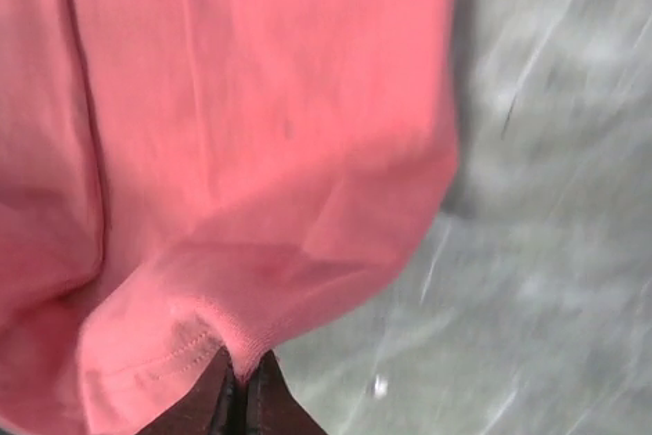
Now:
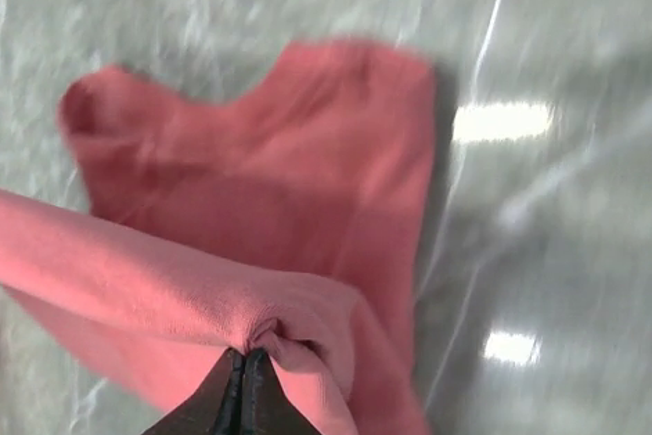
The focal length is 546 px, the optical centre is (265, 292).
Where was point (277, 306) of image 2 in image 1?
moved
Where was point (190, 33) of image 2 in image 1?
out of view
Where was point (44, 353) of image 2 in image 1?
out of view
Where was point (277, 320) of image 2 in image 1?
moved
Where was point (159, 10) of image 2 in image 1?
out of view
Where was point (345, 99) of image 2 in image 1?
out of view
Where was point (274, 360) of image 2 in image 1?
moved
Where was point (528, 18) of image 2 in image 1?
out of view
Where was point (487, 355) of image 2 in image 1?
out of view
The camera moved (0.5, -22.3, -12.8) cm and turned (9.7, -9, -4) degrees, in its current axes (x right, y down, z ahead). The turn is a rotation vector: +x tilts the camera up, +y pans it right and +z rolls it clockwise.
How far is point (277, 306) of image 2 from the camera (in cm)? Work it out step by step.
In image 1: it moved, so can't triangulate
Depth by eye ≈ 15.0 cm
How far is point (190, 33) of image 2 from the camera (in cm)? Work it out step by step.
In image 1: out of view, so can't triangulate
Depth by eye ≈ 30.7 cm
